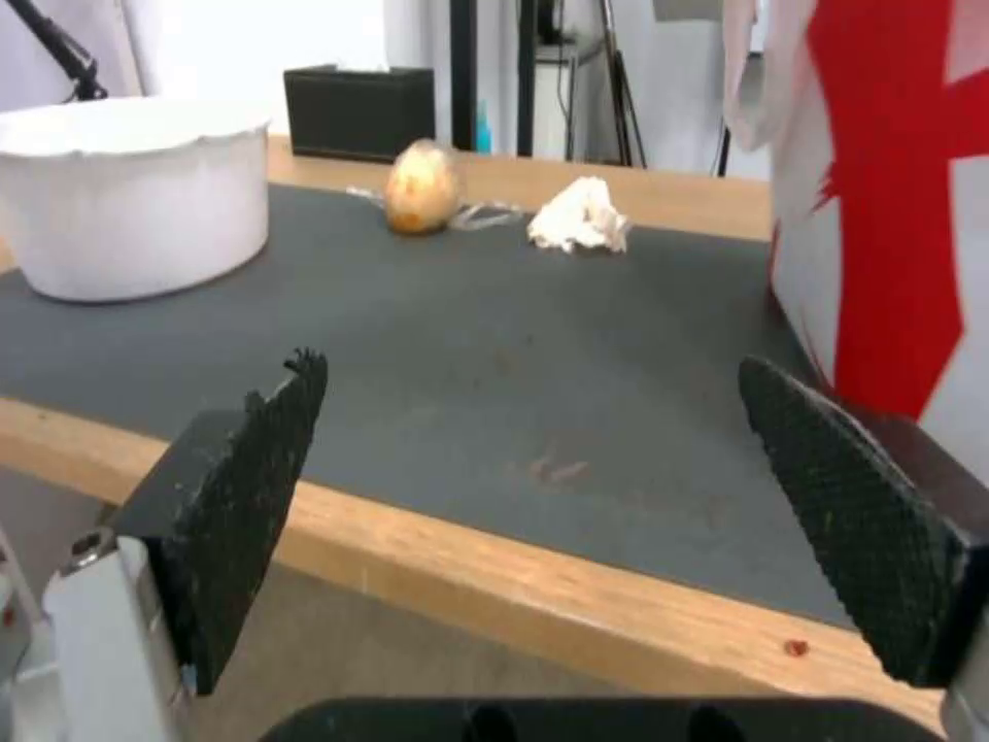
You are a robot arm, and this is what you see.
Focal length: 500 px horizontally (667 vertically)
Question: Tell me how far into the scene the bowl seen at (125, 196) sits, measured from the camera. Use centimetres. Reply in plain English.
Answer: From the viewpoint of this photo, the bowl seen at (125, 196) is 36.2 centimetres away.

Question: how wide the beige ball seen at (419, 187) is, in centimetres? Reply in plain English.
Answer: The breadth of the beige ball seen at (419, 187) is about 7.8 centimetres.

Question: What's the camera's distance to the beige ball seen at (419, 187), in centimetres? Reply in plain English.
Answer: Seen from the camera, the beige ball seen at (419, 187) lies at a depth of 50.7 centimetres.

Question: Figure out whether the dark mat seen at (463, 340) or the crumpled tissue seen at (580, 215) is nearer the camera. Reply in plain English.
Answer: Looking at the crumpled tissue seen at (580, 215) and the dark mat seen at (463, 340), the camera sits closer to the dark mat.

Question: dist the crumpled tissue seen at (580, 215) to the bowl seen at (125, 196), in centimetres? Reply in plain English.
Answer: As the crow flies, the crumpled tissue seen at (580, 215) to the bowl seen at (125, 196) is 39.2 centimetres.

